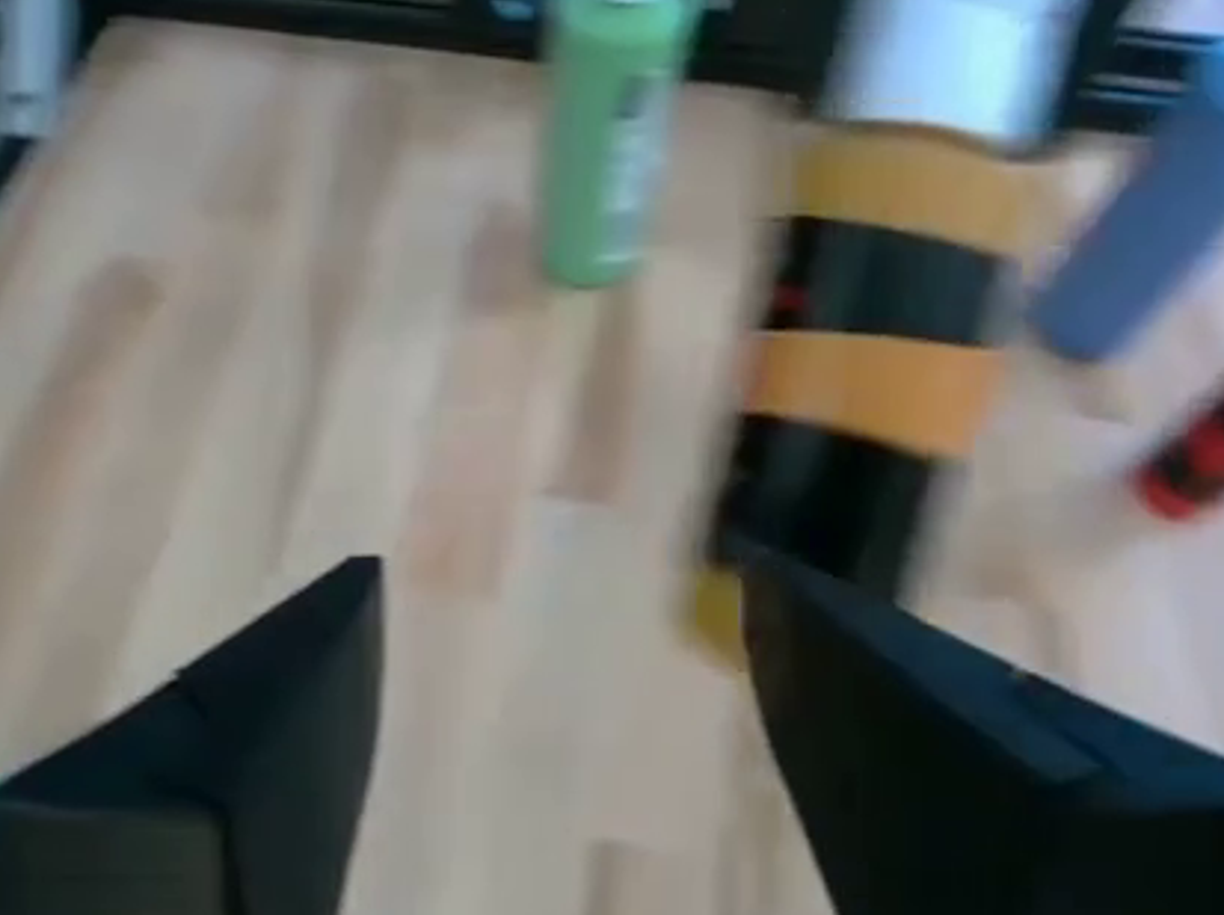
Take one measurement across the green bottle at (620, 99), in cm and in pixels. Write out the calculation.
True size ≈ 4.7 cm
Opposite edges: (549, 97), (670, 102)
Size in the image = √((670 - 549)² + (102 - 97)²) = 121 px
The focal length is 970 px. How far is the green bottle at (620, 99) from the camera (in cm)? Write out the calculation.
Distance from the camera = focal length · true size / size in the image = 970 · 4.7 / 121 = 37.7 cm
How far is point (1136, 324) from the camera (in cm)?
42.1
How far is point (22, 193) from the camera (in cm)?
48.2
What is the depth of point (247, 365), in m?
0.428
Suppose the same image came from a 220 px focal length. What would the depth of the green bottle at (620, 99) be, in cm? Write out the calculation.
Distance from the camera = focal length · true size / size in the image = 220 · 4.7 / 121 = 8.5 cm
